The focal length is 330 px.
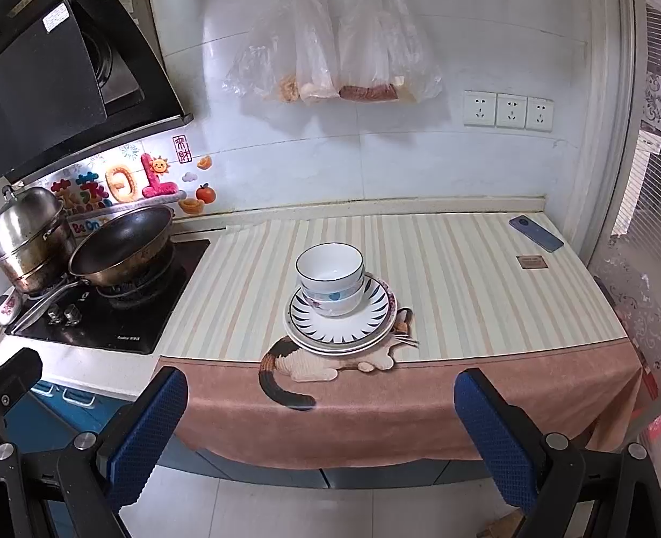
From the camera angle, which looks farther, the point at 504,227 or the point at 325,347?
the point at 504,227

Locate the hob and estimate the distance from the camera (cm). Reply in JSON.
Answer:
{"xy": [117, 302], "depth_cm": 66.2}

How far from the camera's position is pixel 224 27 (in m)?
0.559

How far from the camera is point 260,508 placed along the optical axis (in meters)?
0.909

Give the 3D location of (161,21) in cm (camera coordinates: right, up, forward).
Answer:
(-38.1, 57.4, 53.1)

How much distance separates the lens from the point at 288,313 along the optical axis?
56.6 cm

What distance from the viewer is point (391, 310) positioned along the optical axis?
0.550 meters

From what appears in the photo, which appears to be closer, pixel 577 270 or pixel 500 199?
pixel 577 270

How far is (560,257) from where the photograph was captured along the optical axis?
653 mm

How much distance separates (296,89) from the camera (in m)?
0.612

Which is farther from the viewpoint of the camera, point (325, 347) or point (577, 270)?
point (577, 270)

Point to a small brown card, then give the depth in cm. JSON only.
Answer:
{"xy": [531, 263], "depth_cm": 65.1}

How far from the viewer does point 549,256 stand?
2.165 feet

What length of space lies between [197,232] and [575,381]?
0.973 metres

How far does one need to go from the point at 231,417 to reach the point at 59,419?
3.003ft

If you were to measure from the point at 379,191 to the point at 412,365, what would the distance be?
47.7 cm

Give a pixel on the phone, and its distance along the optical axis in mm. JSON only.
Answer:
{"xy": [536, 233], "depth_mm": 726}

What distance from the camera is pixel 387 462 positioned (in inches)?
21.45

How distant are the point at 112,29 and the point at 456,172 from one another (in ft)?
2.771

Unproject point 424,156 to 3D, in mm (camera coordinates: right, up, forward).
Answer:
(230, 272, 755)

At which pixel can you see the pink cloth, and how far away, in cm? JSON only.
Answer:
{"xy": [402, 404], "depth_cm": 45.3}
